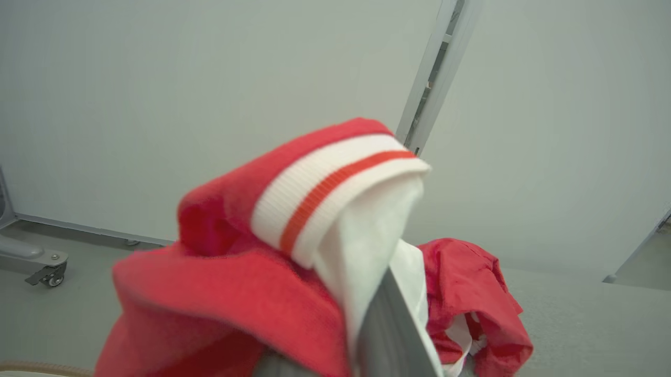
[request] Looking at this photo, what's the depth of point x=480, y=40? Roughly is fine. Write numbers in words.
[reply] Fifty-six centimetres
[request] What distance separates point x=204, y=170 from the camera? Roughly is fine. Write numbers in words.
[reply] Sixty-five centimetres
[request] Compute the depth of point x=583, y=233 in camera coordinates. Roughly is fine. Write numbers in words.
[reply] Eighty-four centimetres
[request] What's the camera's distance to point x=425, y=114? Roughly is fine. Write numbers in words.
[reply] Sixty-four centimetres
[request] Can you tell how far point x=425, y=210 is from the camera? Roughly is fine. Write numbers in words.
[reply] Seventy-five centimetres
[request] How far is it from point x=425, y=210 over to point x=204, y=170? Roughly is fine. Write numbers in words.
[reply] Sixty-two centimetres
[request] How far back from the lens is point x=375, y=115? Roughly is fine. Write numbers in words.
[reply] Sixty-three centimetres
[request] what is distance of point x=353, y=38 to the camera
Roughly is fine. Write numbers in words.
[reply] Fifty-five centimetres
